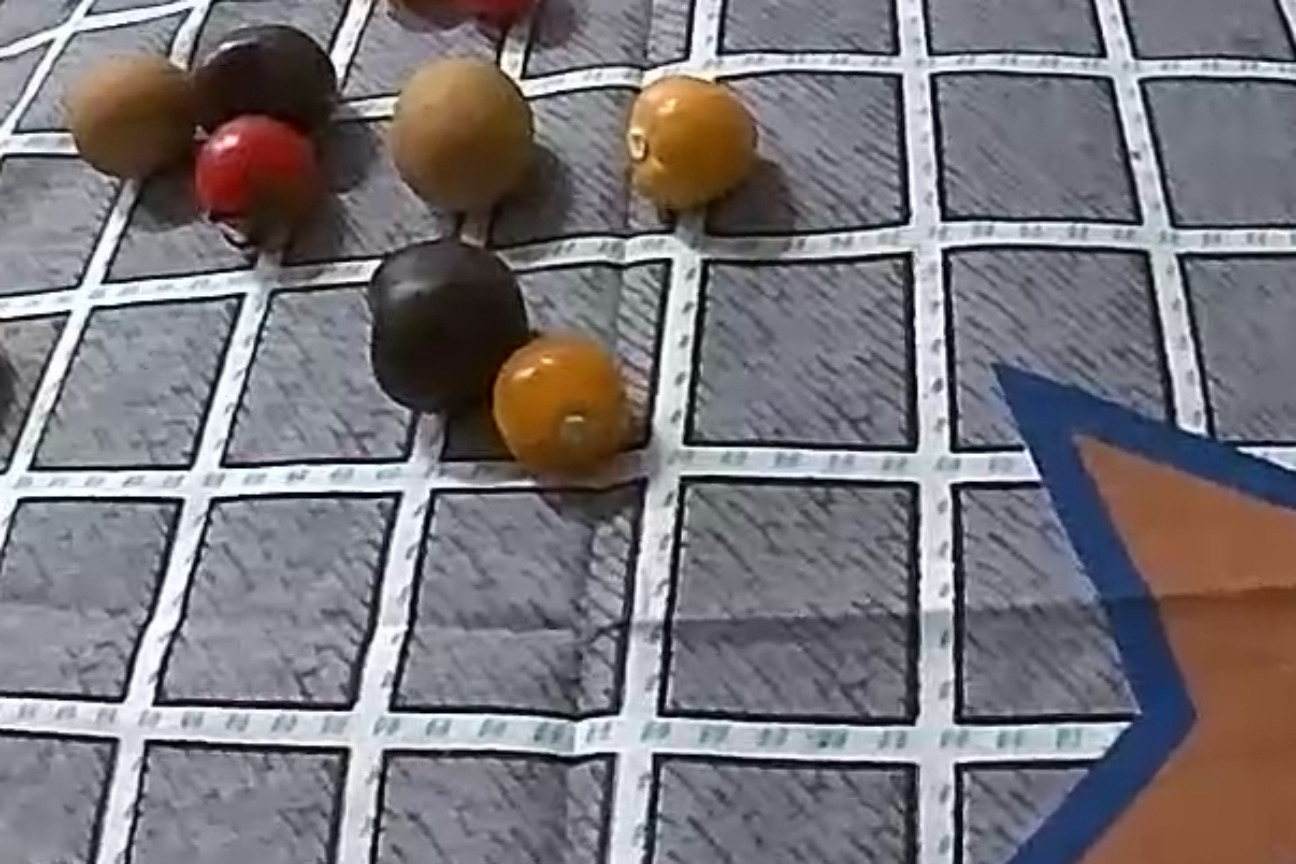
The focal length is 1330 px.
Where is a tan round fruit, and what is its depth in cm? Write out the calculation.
Pixel: (454, 127)
Edge pixels: (409, 185), (512, 82)
Apparent span = sqrt((512 - 409)**2 + (185 - 82)**2) = 146 px
Actual span ~ 2.5 cm
Depth = focal length * actual span / apparent span = 1330 * 2.5 / 146 = 22.8 cm
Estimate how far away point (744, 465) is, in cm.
19.2
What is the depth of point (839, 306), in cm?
20.6
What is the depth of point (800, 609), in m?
0.179
